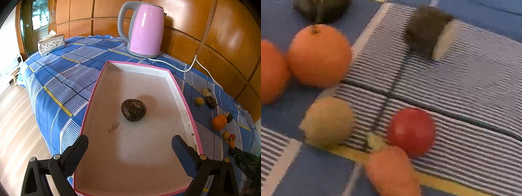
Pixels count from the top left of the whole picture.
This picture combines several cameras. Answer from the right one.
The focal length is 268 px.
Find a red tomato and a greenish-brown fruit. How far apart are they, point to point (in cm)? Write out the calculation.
Red tomato: pixel (411, 131), depth: about 13.1 cm
Greenish-brown fruit: pixel (328, 120), depth: about 13.1 cm
Offset in the image plane: about 4.2 cm
Depth offset = 13.1 - 13.1 = 0.0 cm
Distance = sqrt(offset in the image plane^2 + depth offset^2) = sqrt(4.2^2 + 0.0^2) = 4.2 cm
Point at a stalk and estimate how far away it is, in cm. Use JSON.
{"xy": [323, 1], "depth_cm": 19.0}
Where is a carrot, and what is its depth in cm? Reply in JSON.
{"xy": [402, 194], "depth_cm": 11.8}
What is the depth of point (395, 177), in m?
0.119
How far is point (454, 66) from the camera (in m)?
0.189
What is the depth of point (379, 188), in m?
0.121
